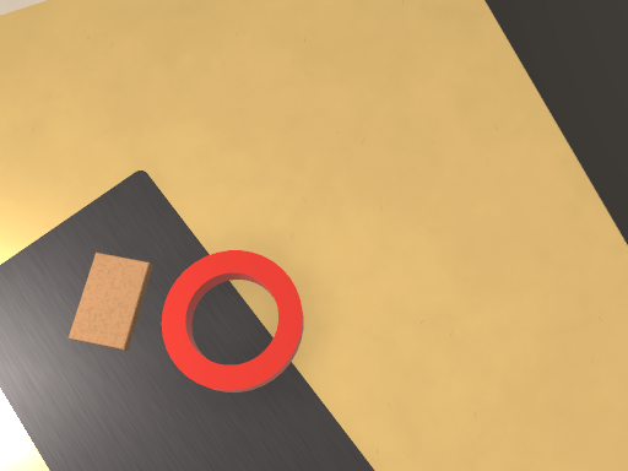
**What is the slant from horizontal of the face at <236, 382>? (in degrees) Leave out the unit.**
1

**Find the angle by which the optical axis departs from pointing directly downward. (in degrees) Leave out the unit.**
18

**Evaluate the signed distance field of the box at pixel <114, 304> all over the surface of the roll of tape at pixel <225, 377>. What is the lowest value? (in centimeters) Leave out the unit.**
2.6

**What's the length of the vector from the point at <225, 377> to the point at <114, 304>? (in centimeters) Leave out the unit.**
11.6

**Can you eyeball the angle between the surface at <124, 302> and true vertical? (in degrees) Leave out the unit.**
90

